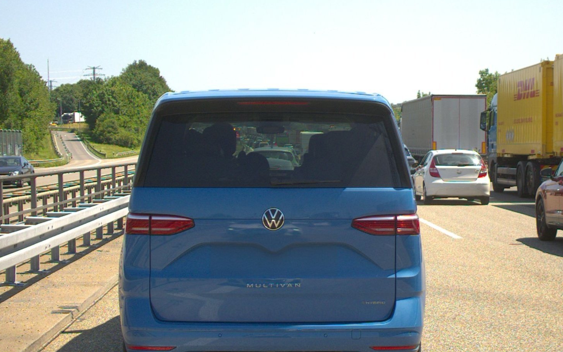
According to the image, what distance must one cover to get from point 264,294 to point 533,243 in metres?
13.8

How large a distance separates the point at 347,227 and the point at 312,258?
289mm

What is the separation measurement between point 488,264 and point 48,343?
847 cm

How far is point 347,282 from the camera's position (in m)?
7.72

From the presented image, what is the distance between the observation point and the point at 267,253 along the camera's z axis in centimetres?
776

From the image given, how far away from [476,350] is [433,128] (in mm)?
55641

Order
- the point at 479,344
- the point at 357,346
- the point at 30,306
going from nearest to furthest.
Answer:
the point at 357,346 → the point at 479,344 → the point at 30,306

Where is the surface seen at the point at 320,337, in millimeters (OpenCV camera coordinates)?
(224, 927, 7614)

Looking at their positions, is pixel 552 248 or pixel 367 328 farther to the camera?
pixel 552 248

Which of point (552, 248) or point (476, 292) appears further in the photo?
point (552, 248)

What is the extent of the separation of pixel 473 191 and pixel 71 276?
2160 centimetres

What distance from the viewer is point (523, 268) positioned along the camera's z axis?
16.6 m

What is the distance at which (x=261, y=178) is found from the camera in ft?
26.9

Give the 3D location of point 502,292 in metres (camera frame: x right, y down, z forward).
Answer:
(2.31, 1.21, 13.74)

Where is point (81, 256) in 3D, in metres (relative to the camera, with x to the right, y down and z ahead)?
(-2.57, 1.03, 17.00)

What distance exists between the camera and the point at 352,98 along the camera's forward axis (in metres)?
8.01

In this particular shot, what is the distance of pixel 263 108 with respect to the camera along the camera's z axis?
7.74 m

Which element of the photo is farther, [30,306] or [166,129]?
[30,306]

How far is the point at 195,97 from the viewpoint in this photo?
7.91 metres

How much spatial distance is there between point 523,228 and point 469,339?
14.6m

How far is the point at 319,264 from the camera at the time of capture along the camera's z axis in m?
7.73

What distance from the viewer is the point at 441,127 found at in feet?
200

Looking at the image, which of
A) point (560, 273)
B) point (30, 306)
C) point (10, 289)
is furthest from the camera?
point (560, 273)
